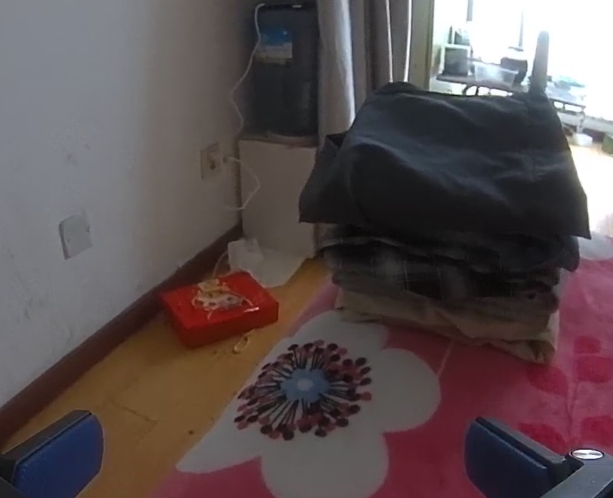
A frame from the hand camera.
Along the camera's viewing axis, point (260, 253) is 165.3 cm out.
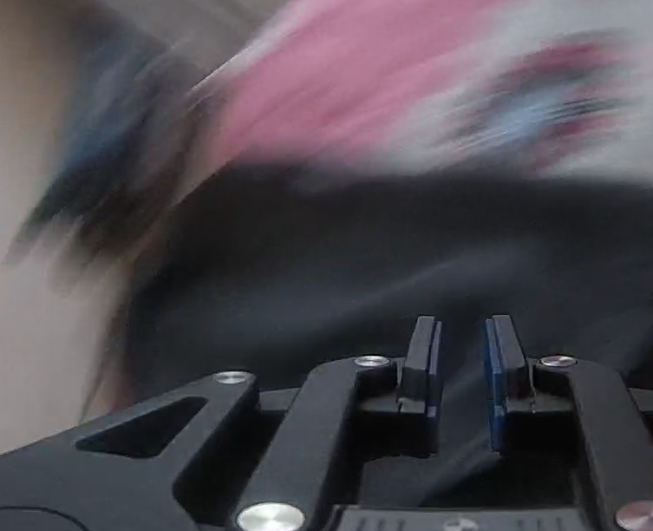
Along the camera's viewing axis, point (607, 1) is 33.4 cm out.
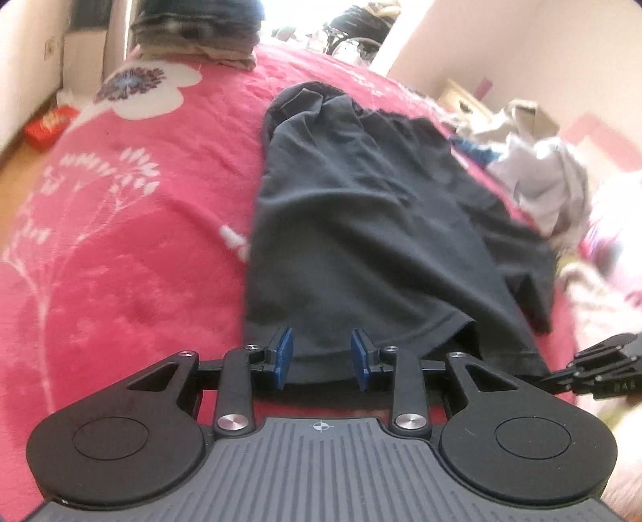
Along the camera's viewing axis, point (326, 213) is 24.5 cm out.
